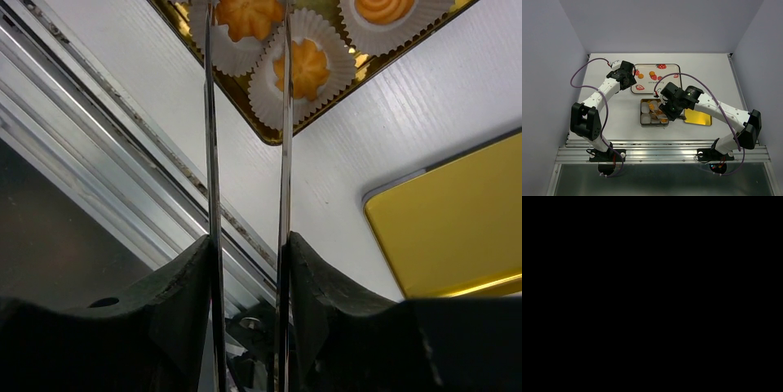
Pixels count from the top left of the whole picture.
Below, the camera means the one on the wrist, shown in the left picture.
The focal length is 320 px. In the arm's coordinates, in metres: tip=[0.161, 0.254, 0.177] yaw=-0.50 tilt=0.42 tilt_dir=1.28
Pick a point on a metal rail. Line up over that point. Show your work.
Metal rail: pixel (99, 122)
Where the gripper would land: (272, 143)
Gap right in the picture ≈ -0.159 m
Gap up in the picture ≈ 0.017 m
Picture right, in the arm's axes = (cos(yaw), sin(yaw)) = (cos(-0.50), sin(-0.50)) = (0.878, -0.479)
Picture up, in the arm's axes = (-sin(yaw), cos(yaw)) = (0.479, 0.878)
Move = gap right * picture right + gap up * picture up = -0.159 * (0.878, -0.479) + 0.017 * (0.479, 0.878) = (-0.131, 0.091) m
Goal = tip + move = (0.161, 0.254) + (-0.131, 0.091) = (0.030, 0.345) m
Distance to move = sqrt((-0.131)^2 + 0.091^2) = 0.160 m
Lined up before moving (within 0.02 m)? 0.160 >= 0.02, so no
